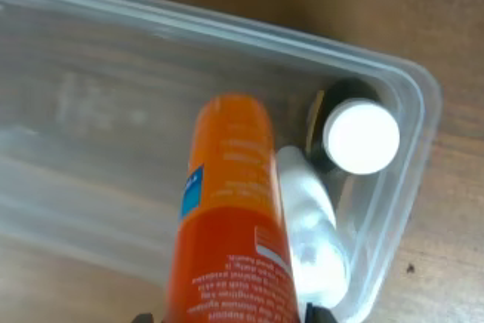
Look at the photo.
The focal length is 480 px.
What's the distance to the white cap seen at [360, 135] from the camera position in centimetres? Close to 20.6 cm.
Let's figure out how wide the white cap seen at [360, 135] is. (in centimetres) Just about 3.1 cm.
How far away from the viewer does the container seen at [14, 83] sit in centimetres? The depth is 35.2 cm.
